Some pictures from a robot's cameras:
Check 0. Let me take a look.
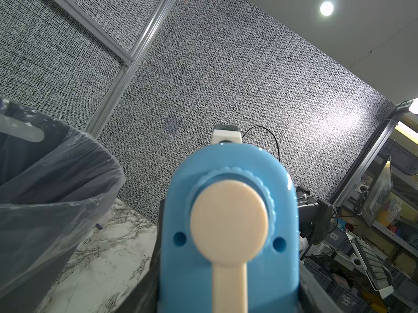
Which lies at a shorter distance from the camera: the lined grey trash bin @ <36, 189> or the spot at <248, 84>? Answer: The lined grey trash bin @ <36, 189>.
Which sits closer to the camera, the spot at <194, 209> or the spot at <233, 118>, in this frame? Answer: The spot at <194, 209>.
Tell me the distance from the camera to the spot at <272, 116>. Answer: 27.3 inches.
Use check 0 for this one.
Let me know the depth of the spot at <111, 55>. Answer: 26.5 inches.
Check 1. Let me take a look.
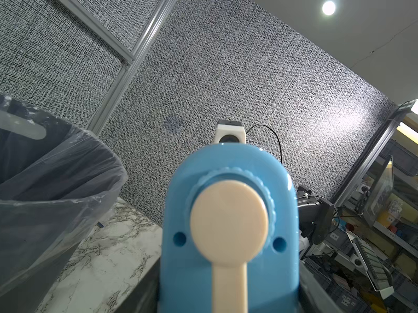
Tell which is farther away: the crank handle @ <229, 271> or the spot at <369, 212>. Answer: The spot at <369, 212>.
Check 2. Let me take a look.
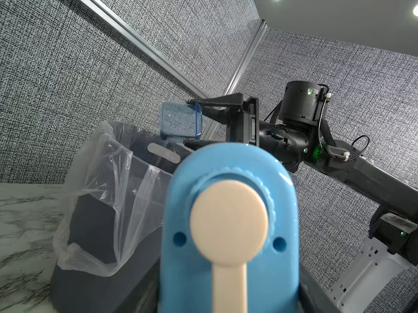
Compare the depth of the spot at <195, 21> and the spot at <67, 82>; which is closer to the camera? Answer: The spot at <67, 82>.
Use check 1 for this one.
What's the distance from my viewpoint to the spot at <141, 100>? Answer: 30.0 inches.
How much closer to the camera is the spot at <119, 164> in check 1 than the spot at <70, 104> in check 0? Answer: 14.8 inches.
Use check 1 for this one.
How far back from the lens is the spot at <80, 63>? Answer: 23.7 inches.
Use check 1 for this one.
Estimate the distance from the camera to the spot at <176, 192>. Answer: 3.0 inches.
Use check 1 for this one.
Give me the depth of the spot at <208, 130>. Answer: 28.7 inches.
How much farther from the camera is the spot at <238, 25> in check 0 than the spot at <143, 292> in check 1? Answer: 24.8 inches.
